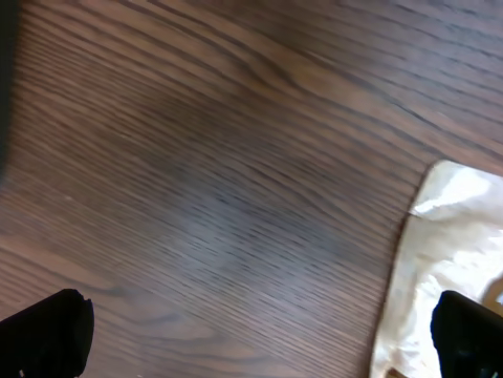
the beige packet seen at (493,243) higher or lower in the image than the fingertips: higher
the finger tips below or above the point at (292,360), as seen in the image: above
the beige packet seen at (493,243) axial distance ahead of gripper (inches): 2.1
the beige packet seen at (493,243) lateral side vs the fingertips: right
